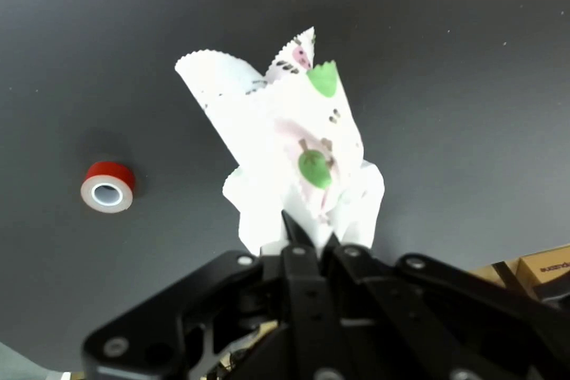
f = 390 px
Estimate the red tape roll at <106, 190>'s real width, not how big it looks in the image. Report lengths in cm. -> Approx. 4.9 centimetres.
Find the depth of the red tape roll at <106, 190>. Report lengths in cm. -> Approx. 40.9 centimetres.
